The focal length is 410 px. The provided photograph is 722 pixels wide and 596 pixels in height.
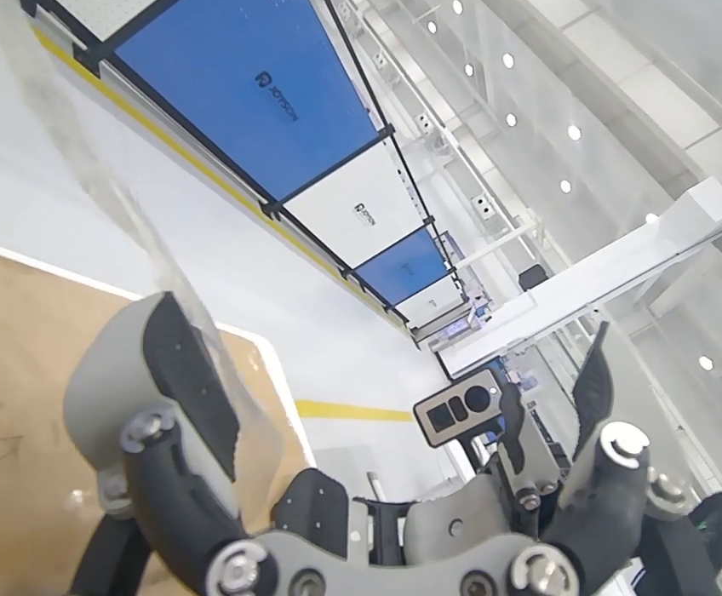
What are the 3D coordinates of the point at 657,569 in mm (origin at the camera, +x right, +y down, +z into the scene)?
(54, 50, 67)

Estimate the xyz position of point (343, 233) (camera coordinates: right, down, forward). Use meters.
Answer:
(-0.152, -0.593, 3.788)

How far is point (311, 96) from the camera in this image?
2514mm

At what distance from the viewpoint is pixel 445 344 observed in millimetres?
6359

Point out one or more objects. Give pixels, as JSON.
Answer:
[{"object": "tape", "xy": [58, 134]}]

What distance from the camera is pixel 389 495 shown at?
250.3cm

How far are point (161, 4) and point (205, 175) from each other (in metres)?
0.918

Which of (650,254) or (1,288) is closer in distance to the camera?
(1,288)

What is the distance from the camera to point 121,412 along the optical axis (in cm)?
8.0

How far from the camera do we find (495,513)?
18.4cm

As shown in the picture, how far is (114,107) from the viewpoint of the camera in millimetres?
1998

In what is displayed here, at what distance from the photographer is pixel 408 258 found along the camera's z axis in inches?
176.09

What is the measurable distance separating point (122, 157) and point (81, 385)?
7.009ft

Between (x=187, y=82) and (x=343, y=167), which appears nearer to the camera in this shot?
(x=187, y=82)

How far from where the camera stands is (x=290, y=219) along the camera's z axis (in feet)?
11.153

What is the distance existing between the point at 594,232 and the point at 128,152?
20.386 feet

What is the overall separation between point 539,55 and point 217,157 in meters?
5.177
